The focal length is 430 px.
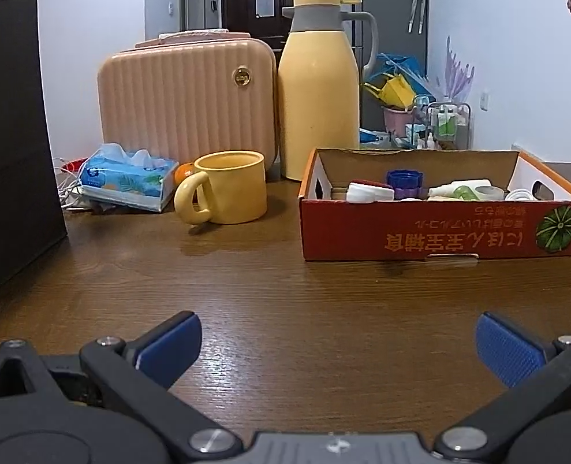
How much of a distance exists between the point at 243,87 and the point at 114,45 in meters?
2.457

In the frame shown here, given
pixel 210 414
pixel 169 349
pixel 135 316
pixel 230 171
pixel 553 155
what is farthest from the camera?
pixel 553 155

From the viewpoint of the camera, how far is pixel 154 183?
595mm

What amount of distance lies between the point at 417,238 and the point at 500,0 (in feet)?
5.666

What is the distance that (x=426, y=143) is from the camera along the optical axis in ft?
7.326

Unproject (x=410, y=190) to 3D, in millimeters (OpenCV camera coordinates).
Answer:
(174, -57, 586)

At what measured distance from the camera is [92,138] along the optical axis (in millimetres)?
2848

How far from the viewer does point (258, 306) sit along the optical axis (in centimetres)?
39.0

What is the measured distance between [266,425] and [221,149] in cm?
51.0

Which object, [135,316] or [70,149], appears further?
[70,149]

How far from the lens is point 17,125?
43.8 cm

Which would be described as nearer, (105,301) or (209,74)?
(105,301)

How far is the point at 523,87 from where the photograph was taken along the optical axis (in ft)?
4.804

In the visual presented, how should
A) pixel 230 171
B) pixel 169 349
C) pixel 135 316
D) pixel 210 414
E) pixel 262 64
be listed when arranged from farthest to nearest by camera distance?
pixel 262 64, pixel 230 171, pixel 135 316, pixel 210 414, pixel 169 349

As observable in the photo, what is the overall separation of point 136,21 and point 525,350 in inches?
118.12

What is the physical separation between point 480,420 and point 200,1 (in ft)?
14.768

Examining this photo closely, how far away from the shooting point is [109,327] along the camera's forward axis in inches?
14.37

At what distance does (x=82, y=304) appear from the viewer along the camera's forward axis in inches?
15.71

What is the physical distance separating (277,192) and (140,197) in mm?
211

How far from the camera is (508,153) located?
593 millimetres

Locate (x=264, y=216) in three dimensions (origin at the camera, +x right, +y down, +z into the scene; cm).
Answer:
(-2.8, -2.1, 58.3)

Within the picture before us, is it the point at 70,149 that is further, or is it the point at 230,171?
the point at 70,149

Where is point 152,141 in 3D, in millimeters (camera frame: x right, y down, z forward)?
(-225, -148, 688)
